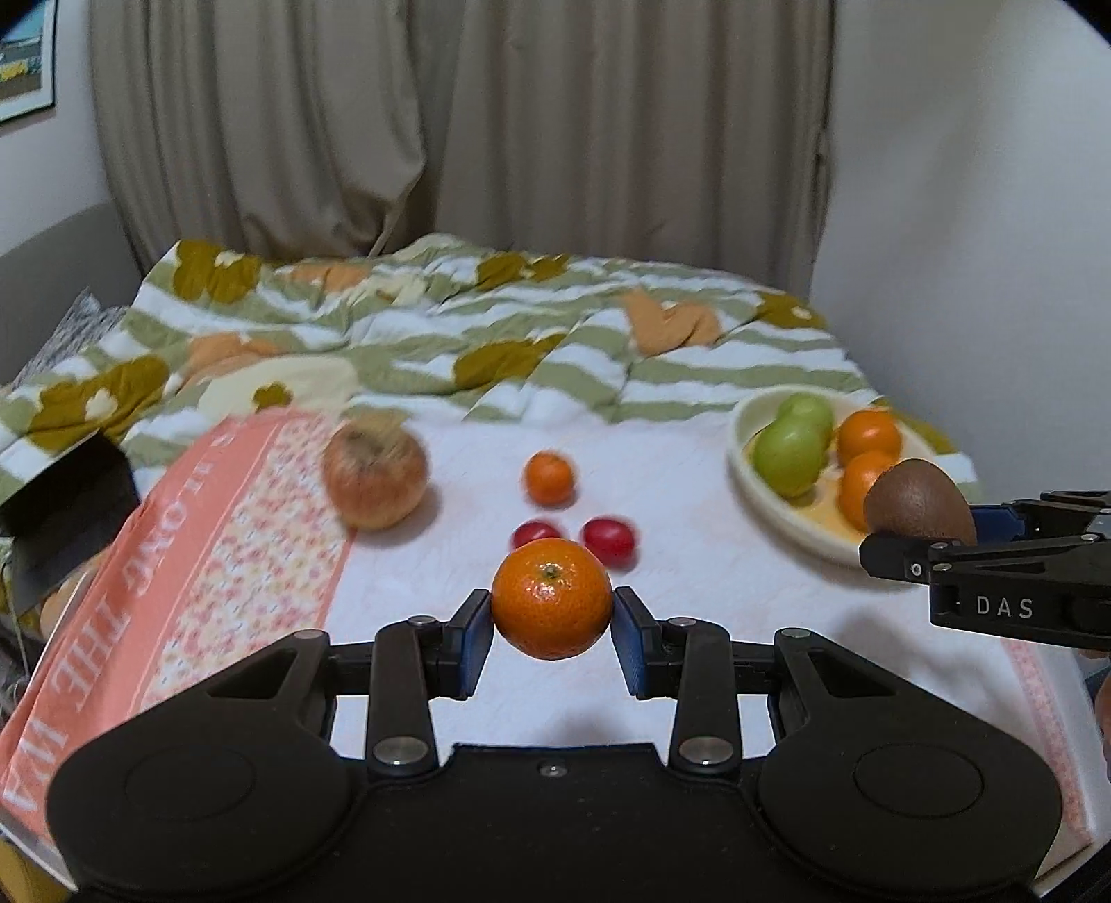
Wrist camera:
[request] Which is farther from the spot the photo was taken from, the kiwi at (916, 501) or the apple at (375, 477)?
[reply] the apple
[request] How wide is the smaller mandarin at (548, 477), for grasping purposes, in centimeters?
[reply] roughly 3.7 centimeters
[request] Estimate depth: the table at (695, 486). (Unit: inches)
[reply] roughly 14.7 inches
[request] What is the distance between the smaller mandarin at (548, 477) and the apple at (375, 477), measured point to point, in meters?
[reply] roughly 0.112 meters
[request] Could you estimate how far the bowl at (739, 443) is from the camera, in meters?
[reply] roughly 0.378 meters
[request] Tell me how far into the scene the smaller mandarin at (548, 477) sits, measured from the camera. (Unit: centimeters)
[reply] roughly 34.2 centimeters
